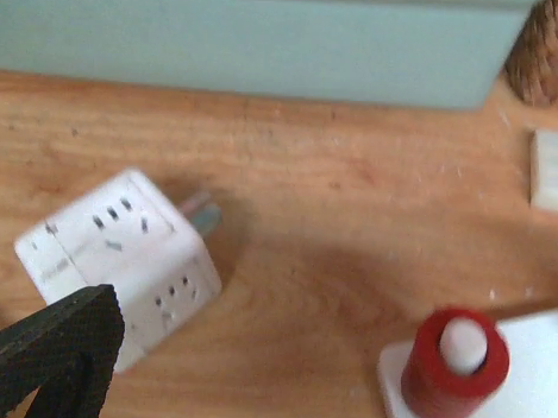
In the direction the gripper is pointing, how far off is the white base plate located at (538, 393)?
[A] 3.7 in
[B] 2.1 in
[B]
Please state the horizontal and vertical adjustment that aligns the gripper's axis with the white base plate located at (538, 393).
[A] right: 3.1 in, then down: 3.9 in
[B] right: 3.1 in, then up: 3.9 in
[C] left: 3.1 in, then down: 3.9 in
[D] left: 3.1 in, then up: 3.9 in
[A]
